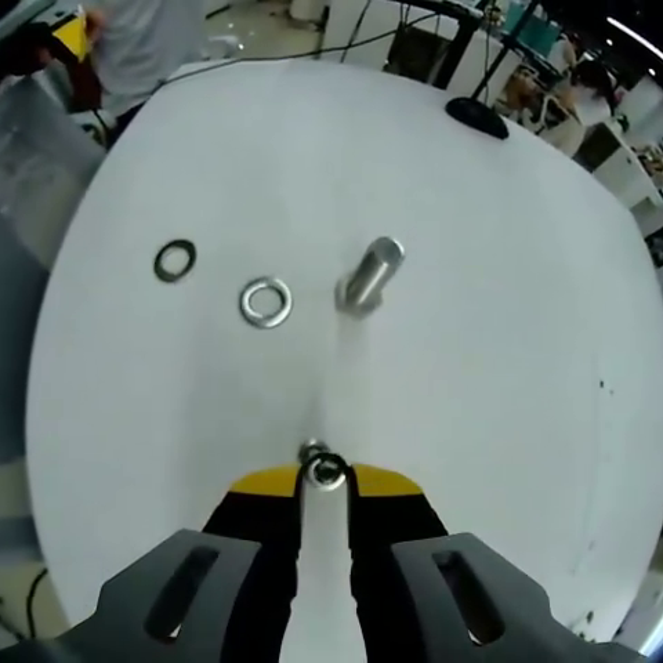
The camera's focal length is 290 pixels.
**What is the distance between the camera and the small washer located at (x=170, y=276)?**
That's 18.7 cm.

**Width across the silver washer located at (x=274, y=283), please.**
Something like 3.4 cm.

